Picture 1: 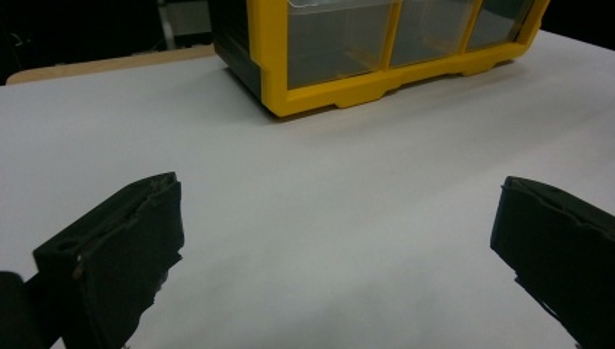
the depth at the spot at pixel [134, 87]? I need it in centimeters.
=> Roughly 32.6 cm
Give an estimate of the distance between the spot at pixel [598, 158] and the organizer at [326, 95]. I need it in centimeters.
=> Roughly 24.4 cm
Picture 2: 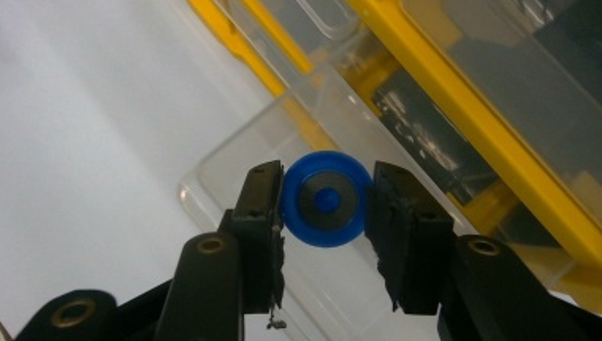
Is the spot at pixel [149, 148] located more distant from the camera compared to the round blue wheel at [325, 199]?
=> Yes
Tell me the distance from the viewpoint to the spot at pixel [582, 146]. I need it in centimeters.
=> Roughly 11.3 cm
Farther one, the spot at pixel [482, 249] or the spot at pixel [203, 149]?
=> The spot at pixel [203, 149]
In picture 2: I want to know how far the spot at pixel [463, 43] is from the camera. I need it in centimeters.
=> Roughly 11.6 cm
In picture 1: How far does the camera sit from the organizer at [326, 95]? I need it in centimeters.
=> Roughly 29.2 cm
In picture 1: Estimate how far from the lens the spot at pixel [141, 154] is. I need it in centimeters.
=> Roughly 24.6 cm
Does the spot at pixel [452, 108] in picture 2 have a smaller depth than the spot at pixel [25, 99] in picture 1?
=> Yes
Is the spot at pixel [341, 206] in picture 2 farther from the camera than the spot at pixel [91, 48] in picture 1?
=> No
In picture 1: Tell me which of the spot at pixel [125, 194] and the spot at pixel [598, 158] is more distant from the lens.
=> The spot at pixel [598, 158]
